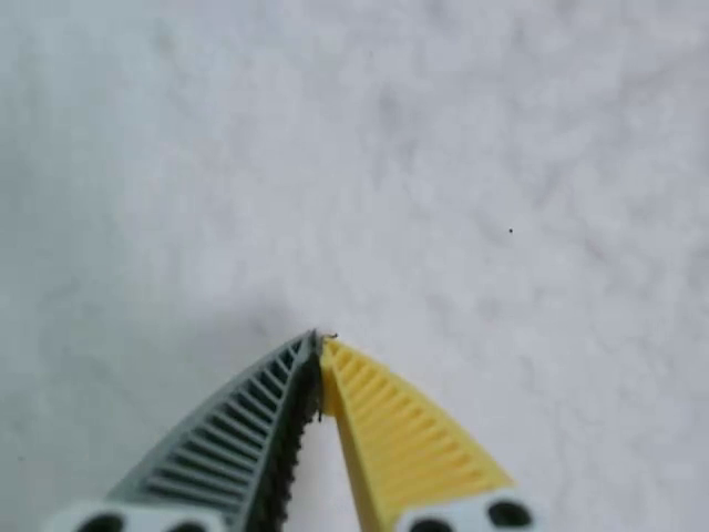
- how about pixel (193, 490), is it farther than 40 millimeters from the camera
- Yes.
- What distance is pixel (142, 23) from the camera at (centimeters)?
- 13.9 centimeters.
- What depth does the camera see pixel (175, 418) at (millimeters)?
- 131 millimeters.
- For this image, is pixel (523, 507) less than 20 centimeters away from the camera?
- Yes.
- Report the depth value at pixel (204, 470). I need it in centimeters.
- 8.6 centimeters.
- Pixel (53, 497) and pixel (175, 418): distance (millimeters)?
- 37 millimeters.
